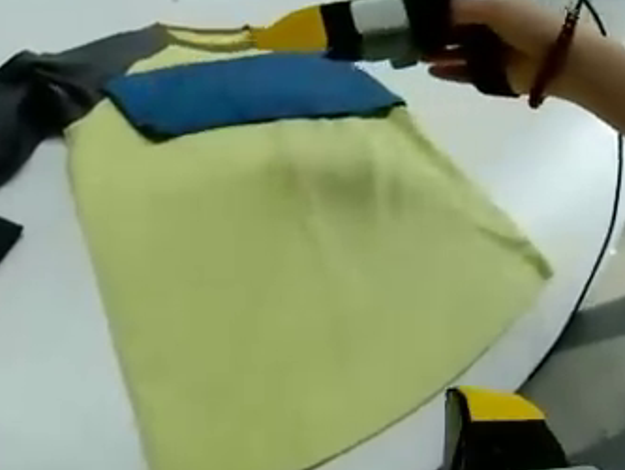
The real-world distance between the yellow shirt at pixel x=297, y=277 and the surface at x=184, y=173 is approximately 0.104 metres.
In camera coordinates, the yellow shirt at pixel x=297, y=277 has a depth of 0.240 metres.
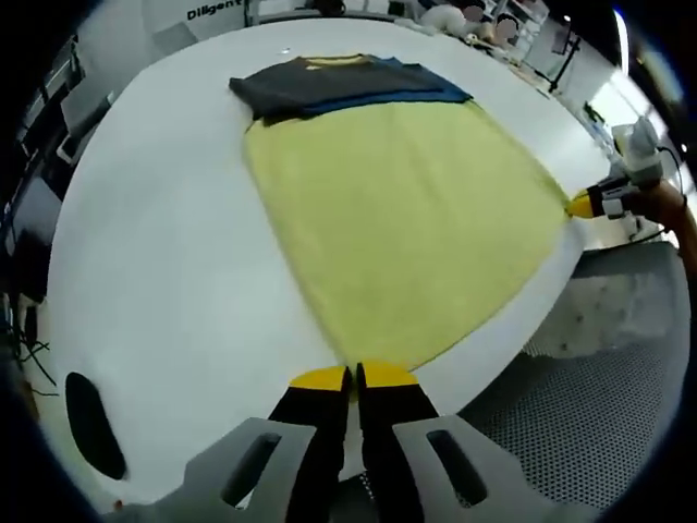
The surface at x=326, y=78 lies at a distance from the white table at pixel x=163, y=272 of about 0.293 metres.
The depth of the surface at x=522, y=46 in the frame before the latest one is 0.211 metres.
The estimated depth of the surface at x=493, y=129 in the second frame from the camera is 0.262 metres.
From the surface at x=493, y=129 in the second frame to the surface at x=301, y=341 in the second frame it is 0.373 metres.
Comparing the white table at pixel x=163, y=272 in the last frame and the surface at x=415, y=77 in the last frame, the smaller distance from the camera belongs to the white table at pixel x=163, y=272 in the last frame.
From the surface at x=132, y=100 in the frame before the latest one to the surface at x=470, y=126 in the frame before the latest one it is 0.427 metres.
